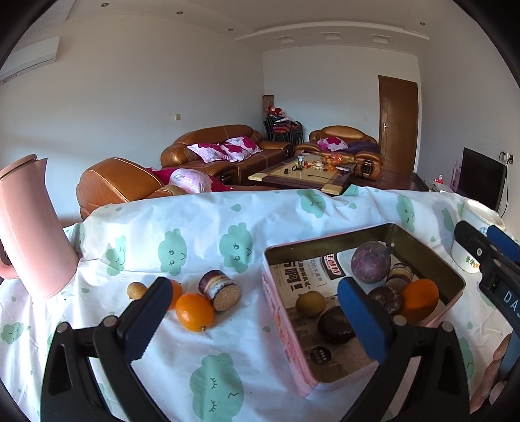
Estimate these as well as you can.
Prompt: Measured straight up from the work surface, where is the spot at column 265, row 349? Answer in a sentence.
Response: It's 0.000 metres up.

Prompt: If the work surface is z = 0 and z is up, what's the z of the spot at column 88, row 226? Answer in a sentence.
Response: It's 0.054 metres up.

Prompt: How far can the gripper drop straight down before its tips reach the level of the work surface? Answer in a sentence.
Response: The drop is 0.076 metres.

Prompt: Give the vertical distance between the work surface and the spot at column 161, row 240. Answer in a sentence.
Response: It's 0.026 metres up.

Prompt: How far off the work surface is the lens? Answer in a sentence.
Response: It's 0.170 metres up.

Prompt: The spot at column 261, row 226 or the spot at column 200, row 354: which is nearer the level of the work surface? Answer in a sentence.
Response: The spot at column 200, row 354 is lower.

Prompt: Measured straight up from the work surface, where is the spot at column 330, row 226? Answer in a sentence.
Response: Its height is 0.034 metres.

